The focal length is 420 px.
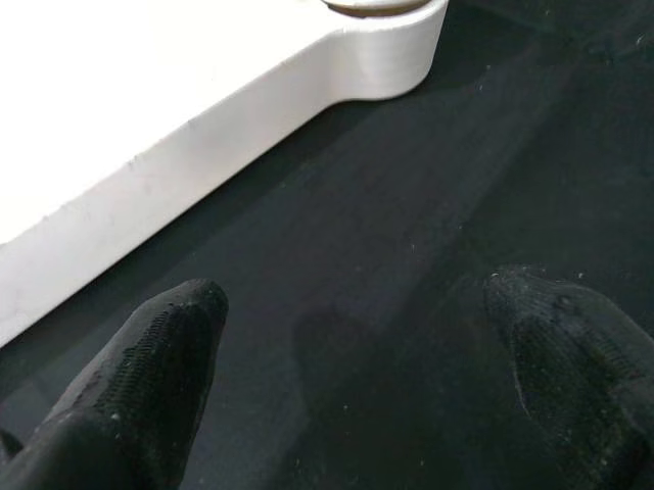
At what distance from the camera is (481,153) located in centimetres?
18.3

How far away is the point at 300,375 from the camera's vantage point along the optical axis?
14.0 centimetres

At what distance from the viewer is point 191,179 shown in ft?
0.52

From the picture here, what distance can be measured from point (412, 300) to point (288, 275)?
0.05 meters

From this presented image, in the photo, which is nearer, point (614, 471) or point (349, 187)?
point (614, 471)

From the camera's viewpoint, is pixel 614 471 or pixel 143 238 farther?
pixel 143 238

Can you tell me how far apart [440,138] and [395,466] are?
13.5 cm

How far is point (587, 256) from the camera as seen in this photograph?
0.511 feet

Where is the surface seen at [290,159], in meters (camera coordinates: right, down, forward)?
(-0.018, -0.037, 0.186)

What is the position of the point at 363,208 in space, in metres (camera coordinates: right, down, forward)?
(0.014, -0.014, 0.172)

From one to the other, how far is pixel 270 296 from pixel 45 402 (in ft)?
0.27

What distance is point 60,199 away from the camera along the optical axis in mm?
129

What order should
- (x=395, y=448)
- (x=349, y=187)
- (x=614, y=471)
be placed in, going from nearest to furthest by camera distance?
(x=614, y=471), (x=395, y=448), (x=349, y=187)

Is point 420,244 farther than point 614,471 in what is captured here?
Yes

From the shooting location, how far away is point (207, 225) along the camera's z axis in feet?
0.56

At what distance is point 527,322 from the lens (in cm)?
8.0

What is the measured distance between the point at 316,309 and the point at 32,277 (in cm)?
9.4

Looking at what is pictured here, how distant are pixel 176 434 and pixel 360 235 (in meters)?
0.11

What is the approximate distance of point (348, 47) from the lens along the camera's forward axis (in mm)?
162

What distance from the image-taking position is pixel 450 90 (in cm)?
20.2

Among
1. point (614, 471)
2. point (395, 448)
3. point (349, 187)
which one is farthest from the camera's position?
point (349, 187)

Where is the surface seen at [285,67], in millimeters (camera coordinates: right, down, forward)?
(-16, -65, 154)

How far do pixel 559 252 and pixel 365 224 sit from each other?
0.07 metres
